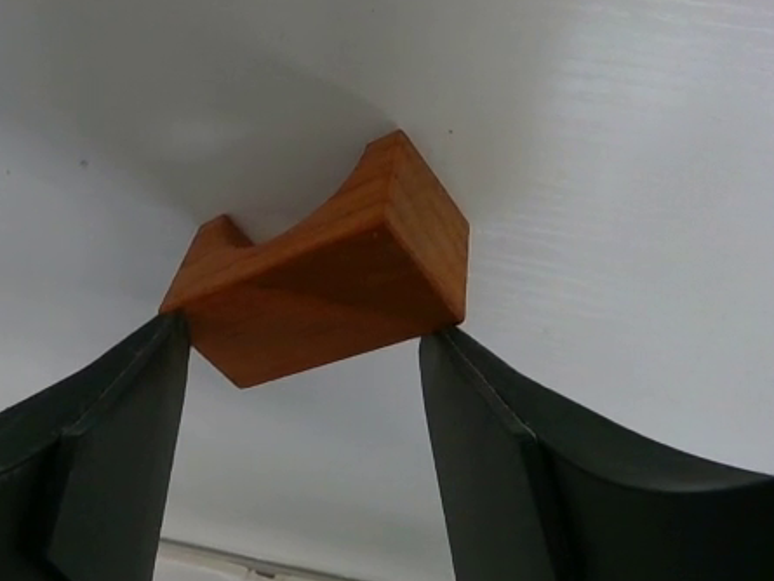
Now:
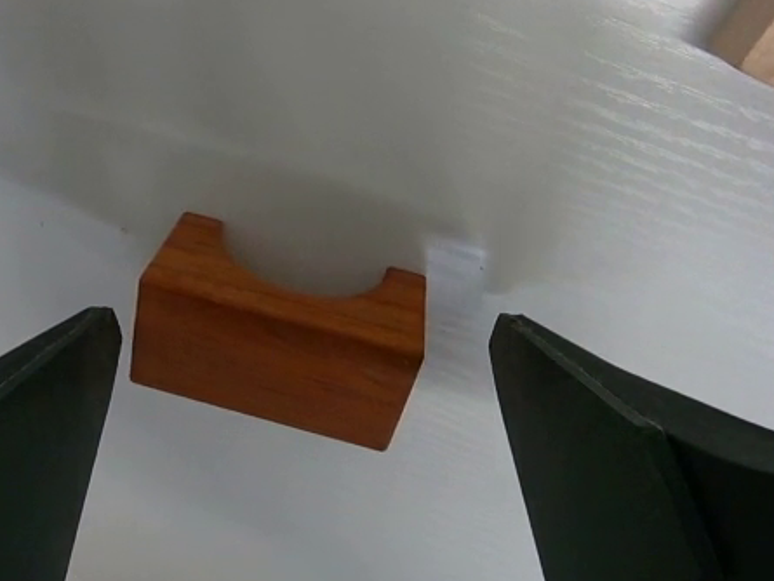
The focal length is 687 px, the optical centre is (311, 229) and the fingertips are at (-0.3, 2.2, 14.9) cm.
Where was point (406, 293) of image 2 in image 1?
[376, 162]
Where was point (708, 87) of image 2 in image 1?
out of view
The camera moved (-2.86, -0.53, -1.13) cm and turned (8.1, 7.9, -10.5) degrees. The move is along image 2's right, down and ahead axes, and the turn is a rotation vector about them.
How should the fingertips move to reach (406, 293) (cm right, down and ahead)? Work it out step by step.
Match in image 1: (376, 162)
Lens distortion: small
Corrected for the turn = (376, 162) rotated by (-8.1, -7.9, 10.5) degrees = (284, 263)
Disparity in x = 284 − 406 = -122 px
Pixels from centre = 284 − 311 = -27 px
Depth = (focal length × move right − pixels from centre × move ahead) / disparity = (687 × (-2.86) − (-27) × (-1.13)) / (-122) = (-1964.82 − 30.51) / (-122) = -1995.33 / (-122) = 16.4 cm
Right of the camera = (x − centre x) × depth / focal length = (406 − 311) × 16.4 / 687 = 2.3 cm
Down from the camera = (y − centre y) × depth / focal length = (293 − 229) × 16.4 / 687 = 1.5 cm
Offset = (right, down, depth) − fingertips = (2.3, 1.5, 16.4) − (-0.3, 2.2, 14.9) = (2.6, -0.7, 1.5) cm
Would the fingertips close on that exact spot? maybe
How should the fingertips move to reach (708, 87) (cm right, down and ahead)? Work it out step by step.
Match in image 1: out of view, so can't triangulate
Depth ≈ 13.1 cm
Right of the camera = (x − centre x) × depth / focal length = (708 − 311) × 13.1 / 687 = 7.6 cm
Down from the camera = (y − centre y) × depth / focal length = (87 − 229) × 13.1 / 687 = -2.7 cm
Offset = (right, down, depth) − fingertips = (7.6, -2.7, 13.1) − (-0.3, 2.2, 14.9) = (7.9, -4.9, -1.8) cm
Would the fingertips close on that exact spot? no
